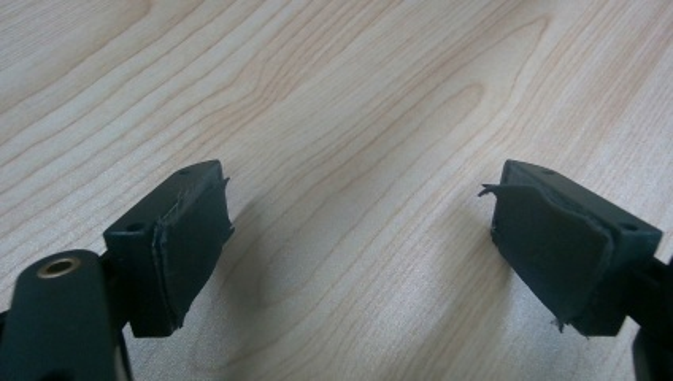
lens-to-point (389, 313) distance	4 in
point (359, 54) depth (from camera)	5 in
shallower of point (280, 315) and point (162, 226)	point (162, 226)
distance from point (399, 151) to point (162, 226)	3 in
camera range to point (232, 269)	4 in
